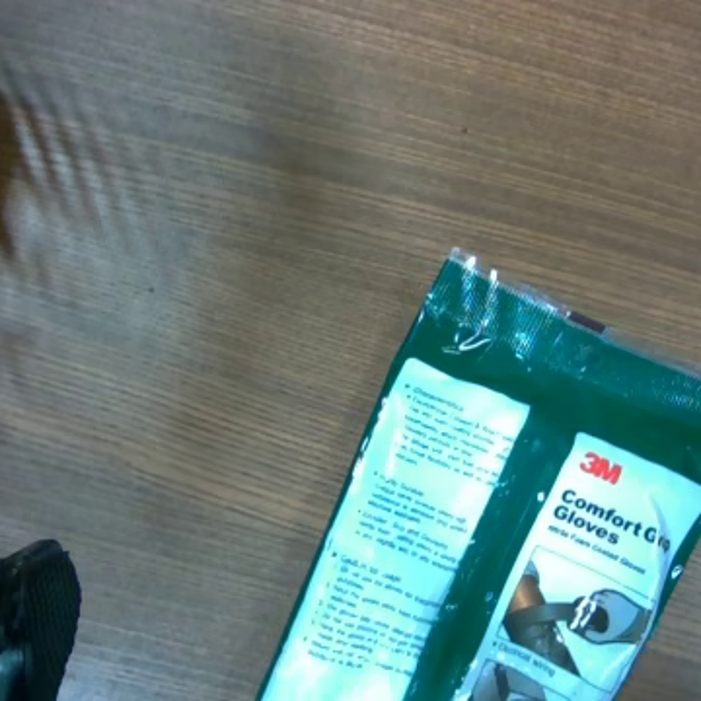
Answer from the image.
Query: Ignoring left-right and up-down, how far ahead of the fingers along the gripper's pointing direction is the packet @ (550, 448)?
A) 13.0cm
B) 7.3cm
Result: A
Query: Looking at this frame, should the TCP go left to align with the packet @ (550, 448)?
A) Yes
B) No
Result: B
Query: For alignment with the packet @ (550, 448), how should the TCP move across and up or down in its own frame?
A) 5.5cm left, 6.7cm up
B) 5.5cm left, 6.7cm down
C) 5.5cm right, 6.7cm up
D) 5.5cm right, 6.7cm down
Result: D
